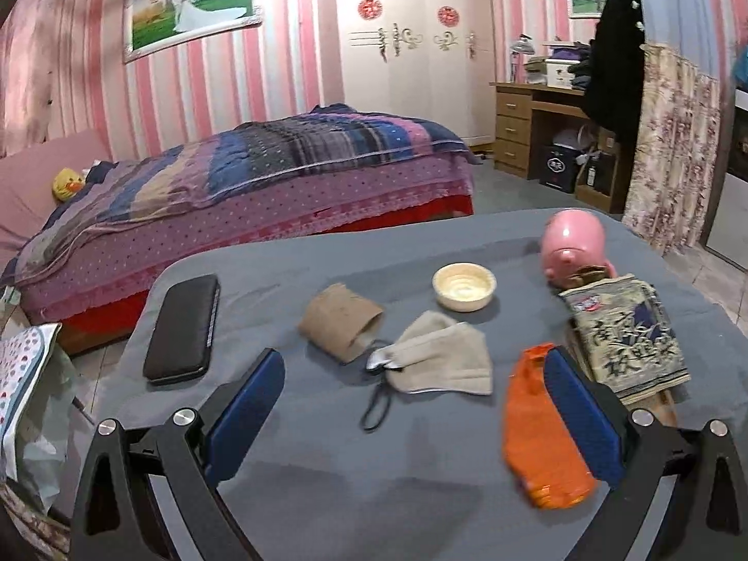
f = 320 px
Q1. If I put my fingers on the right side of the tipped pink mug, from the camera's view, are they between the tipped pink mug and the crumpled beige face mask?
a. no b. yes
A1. a

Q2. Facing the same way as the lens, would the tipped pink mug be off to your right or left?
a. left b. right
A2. b

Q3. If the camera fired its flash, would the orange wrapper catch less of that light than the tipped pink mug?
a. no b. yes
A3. a

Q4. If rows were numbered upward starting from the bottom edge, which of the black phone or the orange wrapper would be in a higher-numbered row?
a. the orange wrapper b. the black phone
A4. b

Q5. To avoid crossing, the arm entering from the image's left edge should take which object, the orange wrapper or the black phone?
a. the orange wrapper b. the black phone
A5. b

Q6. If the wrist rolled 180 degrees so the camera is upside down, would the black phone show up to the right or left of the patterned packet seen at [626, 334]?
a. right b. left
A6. a

